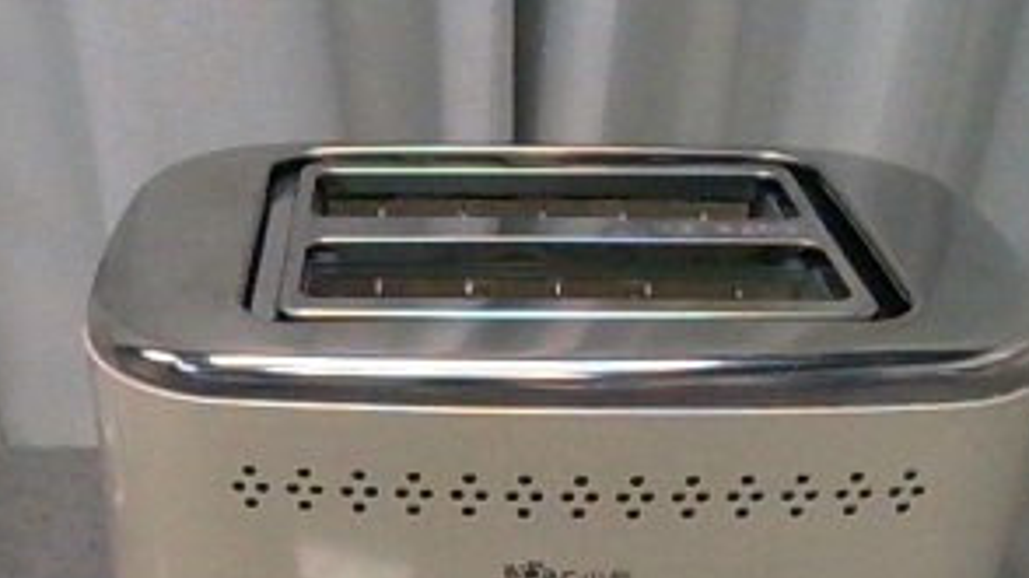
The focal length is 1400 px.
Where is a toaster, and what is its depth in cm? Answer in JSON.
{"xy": [565, 488], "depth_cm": 33.1}
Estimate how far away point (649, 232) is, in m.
0.387
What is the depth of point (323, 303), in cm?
34.1
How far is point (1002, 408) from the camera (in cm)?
32.6
